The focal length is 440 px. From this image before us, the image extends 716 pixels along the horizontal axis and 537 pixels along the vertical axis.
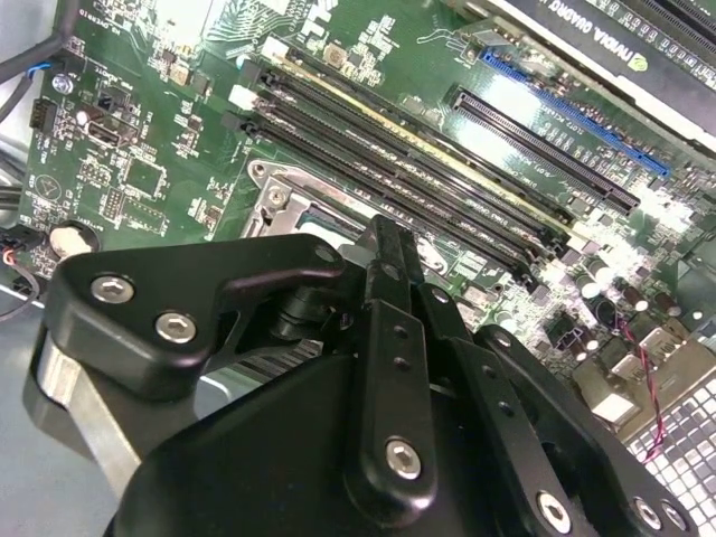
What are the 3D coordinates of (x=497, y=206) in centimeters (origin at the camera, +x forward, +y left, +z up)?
(19.7, -6.3, 2.7)

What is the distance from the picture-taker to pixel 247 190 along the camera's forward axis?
0.670 feet

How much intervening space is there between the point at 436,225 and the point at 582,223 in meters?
0.067

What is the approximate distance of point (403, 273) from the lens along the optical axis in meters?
0.126

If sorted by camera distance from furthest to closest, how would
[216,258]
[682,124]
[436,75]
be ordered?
[436,75] > [682,124] > [216,258]

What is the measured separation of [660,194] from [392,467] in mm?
194

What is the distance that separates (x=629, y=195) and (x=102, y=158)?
0.765ft

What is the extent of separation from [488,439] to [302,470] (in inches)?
1.31

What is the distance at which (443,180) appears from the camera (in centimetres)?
19.4

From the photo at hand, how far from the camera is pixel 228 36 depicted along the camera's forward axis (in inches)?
6.91

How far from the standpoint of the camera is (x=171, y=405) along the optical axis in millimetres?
71

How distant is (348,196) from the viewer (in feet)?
0.659

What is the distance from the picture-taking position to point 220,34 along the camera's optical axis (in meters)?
0.175

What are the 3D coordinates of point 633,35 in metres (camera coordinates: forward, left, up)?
(0.107, -0.068, 0.056)

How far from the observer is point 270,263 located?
9.8 cm

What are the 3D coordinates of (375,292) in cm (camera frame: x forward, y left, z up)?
(10.8, -0.5, -0.6)

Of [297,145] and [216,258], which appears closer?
[216,258]

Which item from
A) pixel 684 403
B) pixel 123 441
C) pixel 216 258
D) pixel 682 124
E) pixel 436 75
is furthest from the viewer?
pixel 684 403

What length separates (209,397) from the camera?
0.240 metres

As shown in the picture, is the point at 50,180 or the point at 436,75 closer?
the point at 436,75

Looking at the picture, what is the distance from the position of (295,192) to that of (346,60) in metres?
0.059

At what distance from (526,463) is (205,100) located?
0.590ft

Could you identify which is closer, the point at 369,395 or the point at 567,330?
the point at 369,395
